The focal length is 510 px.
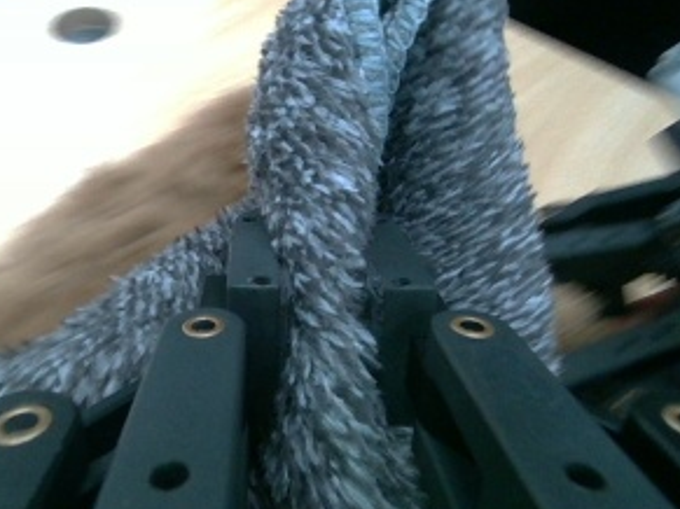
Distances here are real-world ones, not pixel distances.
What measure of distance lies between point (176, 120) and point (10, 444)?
0.906 feet

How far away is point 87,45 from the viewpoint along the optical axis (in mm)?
333

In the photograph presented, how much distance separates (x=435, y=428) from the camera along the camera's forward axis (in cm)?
7.8

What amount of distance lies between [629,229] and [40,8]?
0.399m

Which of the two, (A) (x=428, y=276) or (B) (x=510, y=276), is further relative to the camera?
(B) (x=510, y=276)

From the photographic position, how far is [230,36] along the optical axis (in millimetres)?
361

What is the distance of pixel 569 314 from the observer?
23.6cm

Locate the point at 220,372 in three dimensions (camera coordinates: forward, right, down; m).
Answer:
(0.066, -0.016, 0.016)

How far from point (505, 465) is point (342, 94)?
7.6 centimetres

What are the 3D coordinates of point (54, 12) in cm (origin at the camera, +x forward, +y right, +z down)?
(34.9, -20.9, -17.8)

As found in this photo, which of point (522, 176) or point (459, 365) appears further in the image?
point (522, 176)

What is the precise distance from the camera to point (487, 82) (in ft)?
0.459

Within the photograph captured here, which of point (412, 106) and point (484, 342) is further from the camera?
point (412, 106)

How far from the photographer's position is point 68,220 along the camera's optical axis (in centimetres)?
24.4

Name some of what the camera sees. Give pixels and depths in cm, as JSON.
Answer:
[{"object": "grey cloth", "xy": [332, 155], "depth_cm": 10.1}]

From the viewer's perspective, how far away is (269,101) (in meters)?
0.107

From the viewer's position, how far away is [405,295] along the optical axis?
8.7 centimetres

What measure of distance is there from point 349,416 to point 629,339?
126 millimetres
